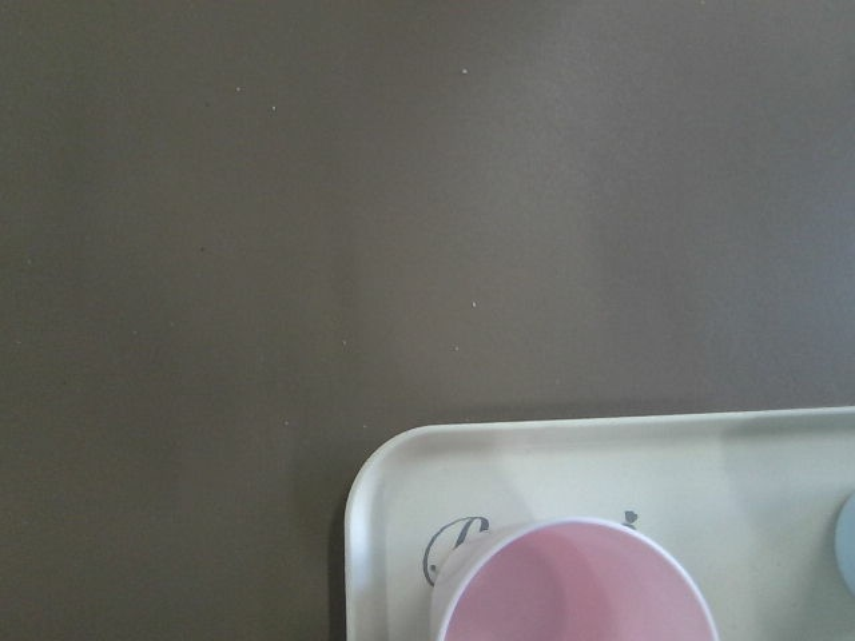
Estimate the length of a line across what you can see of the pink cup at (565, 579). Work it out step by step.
Real size ≈ 8.9 cm
Edges: (437, 579), (691, 579)
Size in the image = 691 - 437 = 254 px
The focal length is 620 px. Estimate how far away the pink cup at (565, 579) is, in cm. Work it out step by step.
Depth = focal length * real size / size in the image = 620 * 8.9 / 254 = 21.7 cm
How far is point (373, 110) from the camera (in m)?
0.275
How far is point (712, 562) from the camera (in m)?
0.251
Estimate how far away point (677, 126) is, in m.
0.292
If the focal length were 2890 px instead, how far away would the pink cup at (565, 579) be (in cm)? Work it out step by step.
Depth = focal length * real size / size in the image = 2890 * 8.9 / 254 = 101.3 cm
